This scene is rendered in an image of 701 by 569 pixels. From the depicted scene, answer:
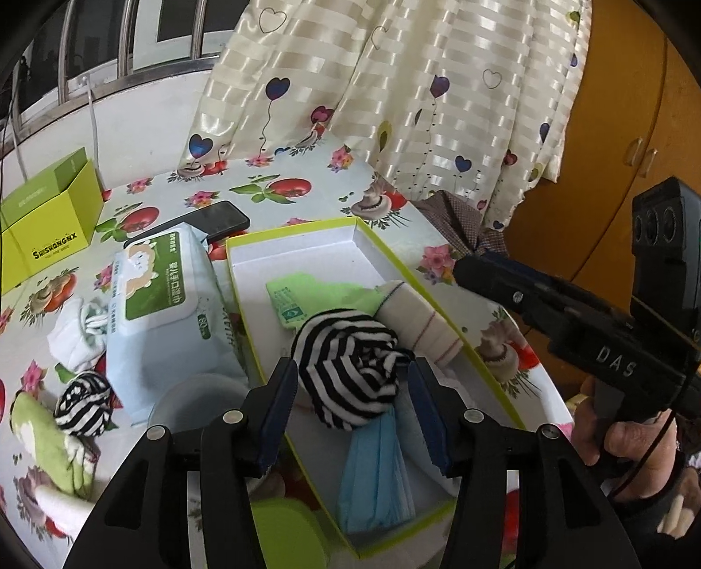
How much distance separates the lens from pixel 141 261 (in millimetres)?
164

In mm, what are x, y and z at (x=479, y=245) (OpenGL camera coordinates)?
(287, 88, -555)

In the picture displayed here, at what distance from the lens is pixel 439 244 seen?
31.1 centimetres

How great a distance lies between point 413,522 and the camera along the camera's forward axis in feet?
0.378

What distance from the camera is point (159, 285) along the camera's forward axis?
154 millimetres

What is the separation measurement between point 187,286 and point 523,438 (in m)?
0.198

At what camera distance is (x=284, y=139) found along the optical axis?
470 millimetres

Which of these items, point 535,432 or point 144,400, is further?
point 144,400

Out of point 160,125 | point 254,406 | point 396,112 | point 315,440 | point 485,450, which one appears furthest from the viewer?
point 396,112

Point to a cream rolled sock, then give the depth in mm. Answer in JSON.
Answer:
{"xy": [419, 321], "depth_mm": 192}

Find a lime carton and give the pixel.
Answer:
(47,219)

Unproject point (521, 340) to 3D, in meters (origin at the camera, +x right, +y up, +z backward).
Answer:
(0.181, -0.058, -0.243)

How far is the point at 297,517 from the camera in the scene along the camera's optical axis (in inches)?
3.42

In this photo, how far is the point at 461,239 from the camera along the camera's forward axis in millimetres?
592

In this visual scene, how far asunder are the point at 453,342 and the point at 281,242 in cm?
19.6

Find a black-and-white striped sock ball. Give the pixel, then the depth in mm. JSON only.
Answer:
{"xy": [352, 372], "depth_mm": 150}

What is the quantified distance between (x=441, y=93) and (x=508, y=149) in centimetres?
26.6

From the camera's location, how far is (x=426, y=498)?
0.441ft

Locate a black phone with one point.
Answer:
(206, 224)

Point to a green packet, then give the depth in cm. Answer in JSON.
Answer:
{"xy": [317, 294], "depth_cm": 25.1}

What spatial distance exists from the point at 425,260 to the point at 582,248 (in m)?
0.719

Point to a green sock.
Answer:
[47,445]

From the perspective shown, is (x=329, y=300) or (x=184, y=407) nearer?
(x=184, y=407)
